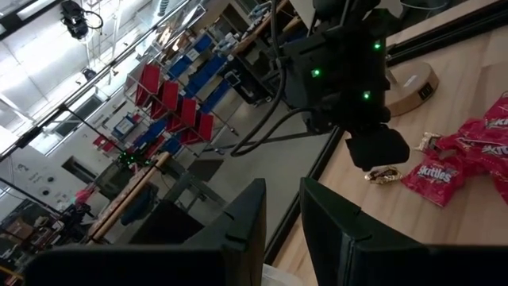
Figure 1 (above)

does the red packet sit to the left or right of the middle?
right

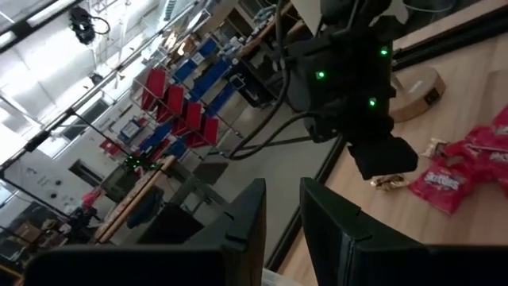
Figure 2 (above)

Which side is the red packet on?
right

